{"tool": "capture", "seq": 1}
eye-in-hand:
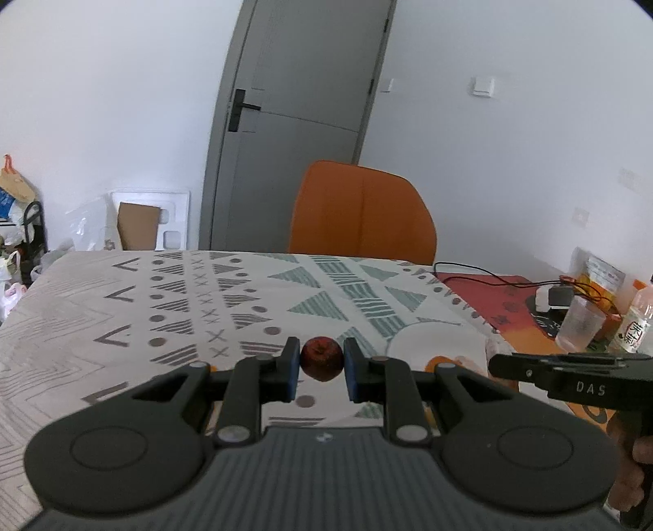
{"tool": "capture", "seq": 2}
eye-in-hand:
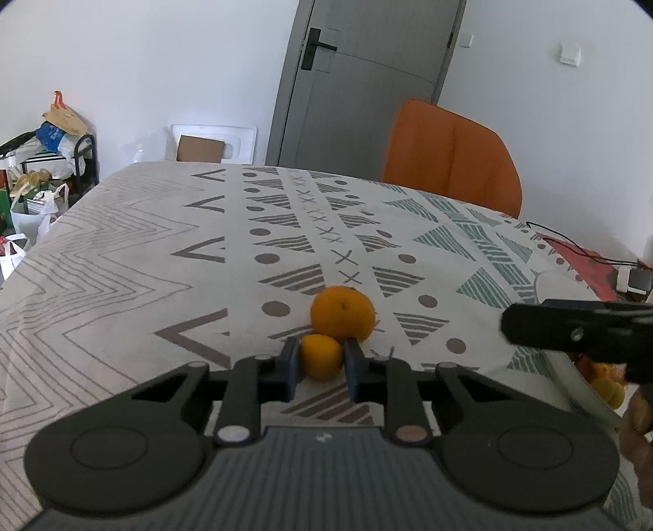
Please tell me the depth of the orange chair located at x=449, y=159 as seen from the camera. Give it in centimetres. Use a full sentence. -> The camera is separated from the orange chair located at x=449, y=159 by 73.5 centimeters.
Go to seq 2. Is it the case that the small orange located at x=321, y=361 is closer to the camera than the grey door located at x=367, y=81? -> Yep.
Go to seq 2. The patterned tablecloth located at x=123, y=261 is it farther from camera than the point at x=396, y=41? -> Nope.
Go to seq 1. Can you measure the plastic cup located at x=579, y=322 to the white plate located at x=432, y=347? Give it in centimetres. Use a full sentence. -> In the real scene, the plastic cup located at x=579, y=322 and the white plate located at x=432, y=347 are separated by 36.8 centimeters, point to point.
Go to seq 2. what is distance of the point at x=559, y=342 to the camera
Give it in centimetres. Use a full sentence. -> The distance from the camera to the point at x=559, y=342 comes out to 9.9 centimeters.
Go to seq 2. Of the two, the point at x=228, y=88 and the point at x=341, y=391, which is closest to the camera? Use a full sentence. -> Comparing the point at x=228, y=88 and the point at x=341, y=391, the smaller distance from the camera belongs to the point at x=341, y=391.
